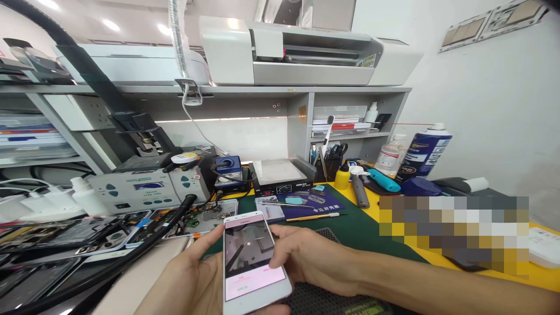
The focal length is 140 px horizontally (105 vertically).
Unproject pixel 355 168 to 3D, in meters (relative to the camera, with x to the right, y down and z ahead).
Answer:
(0.253, 0.047, 0.454)

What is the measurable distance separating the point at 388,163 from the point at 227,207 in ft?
1.689

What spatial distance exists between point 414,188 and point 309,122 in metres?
0.337

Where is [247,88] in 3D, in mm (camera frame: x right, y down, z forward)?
(-70, -209, 322)

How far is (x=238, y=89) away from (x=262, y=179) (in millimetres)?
291

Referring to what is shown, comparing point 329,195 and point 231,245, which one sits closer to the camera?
point 231,245

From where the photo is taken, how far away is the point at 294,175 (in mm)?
384

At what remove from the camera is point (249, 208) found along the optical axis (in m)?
0.338

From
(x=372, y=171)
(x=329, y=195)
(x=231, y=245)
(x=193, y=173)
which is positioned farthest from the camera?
(x=372, y=171)

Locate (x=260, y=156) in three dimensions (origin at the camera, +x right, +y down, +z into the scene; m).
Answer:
(-0.072, -0.006, 0.587)

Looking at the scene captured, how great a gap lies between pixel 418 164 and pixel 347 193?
215 millimetres

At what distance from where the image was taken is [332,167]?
422 millimetres

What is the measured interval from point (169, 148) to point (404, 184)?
23.47 inches

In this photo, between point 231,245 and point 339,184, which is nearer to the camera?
point 231,245

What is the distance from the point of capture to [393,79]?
393mm

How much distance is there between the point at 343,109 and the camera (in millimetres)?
404

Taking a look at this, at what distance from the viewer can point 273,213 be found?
0.305 meters

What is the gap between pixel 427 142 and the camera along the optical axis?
34.5 centimetres

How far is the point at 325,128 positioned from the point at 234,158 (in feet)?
0.965

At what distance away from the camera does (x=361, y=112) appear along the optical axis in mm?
421

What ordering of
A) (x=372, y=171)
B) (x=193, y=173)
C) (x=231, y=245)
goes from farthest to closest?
1. (x=372, y=171)
2. (x=193, y=173)
3. (x=231, y=245)

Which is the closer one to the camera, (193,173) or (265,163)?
(193,173)

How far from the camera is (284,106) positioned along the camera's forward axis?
0.516m
